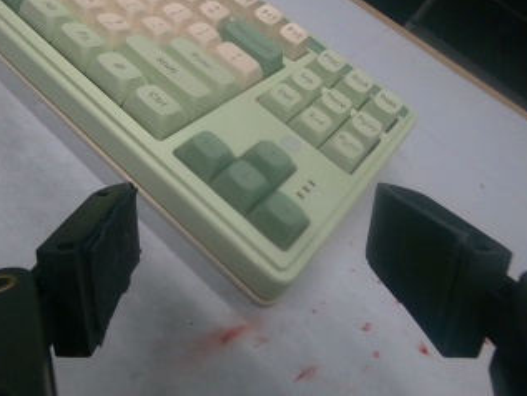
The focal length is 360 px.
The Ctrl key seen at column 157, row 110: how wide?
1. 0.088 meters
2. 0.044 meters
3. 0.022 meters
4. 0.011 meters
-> 3
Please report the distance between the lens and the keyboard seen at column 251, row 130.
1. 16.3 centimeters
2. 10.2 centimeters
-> 1
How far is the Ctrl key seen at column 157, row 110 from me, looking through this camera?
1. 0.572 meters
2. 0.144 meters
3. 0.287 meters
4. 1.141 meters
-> 2
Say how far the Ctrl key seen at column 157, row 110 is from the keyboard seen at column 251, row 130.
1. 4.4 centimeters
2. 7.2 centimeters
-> 1
